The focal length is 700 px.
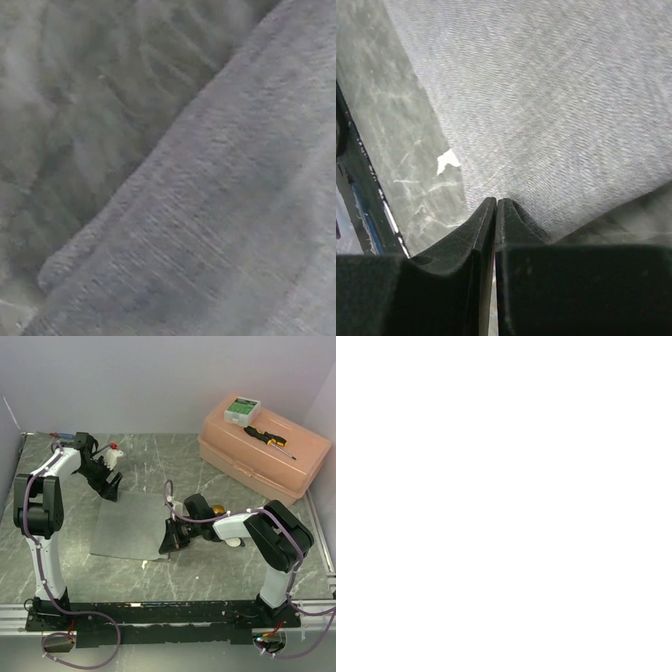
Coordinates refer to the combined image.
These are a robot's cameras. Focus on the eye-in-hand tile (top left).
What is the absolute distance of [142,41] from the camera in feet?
0.529

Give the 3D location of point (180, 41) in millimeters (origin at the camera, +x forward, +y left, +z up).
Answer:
(163, -3, 28)

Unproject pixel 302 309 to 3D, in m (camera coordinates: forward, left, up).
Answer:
(0.181, -0.036, -0.037)

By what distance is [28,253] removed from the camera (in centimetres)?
16.9

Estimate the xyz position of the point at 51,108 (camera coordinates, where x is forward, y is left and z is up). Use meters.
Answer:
(0.161, 0.026, 0.013)

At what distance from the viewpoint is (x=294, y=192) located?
6.50 inches

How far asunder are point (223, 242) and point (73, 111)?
0.046m

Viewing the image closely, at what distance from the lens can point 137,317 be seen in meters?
0.159

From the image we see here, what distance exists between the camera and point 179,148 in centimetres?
15.5

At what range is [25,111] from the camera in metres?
0.160

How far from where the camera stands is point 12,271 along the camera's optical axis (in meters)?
0.169

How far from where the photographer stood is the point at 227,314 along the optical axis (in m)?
0.169

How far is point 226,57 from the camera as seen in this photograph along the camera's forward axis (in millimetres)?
166
